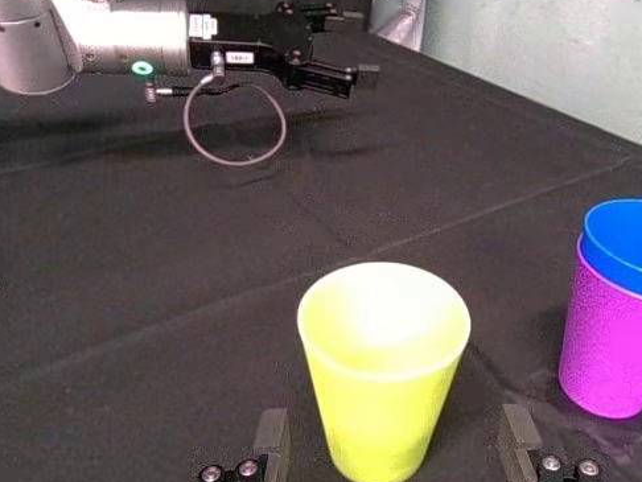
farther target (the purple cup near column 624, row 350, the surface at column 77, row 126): the surface at column 77, row 126
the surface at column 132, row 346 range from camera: 296 millimetres
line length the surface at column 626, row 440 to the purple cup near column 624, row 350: 53 millimetres
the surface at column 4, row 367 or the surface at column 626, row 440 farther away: the surface at column 4, row 367
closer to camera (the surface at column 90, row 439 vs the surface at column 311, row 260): the surface at column 90, row 439
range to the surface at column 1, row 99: 634 millimetres
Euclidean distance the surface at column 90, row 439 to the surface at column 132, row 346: 60 millimetres
